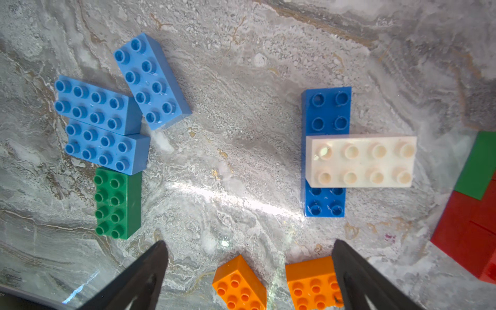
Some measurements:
open gripper how much for the blue slab at (99, 107) in cm? Digits only.
Answer: 3.0
What's the overall length of the green brick at (117, 195) in cm? Digits only.
Answer: 6.2
Compute the norm of the vector from the green brick at (117, 195) to the blue slab at (99, 107). Answer in cm. Digits only.
Answer: 7.4
Compare the depth of the green brick at (117, 195) and the deeper blue block at (140, 57); which is closer to the camera?
Answer: deeper blue block
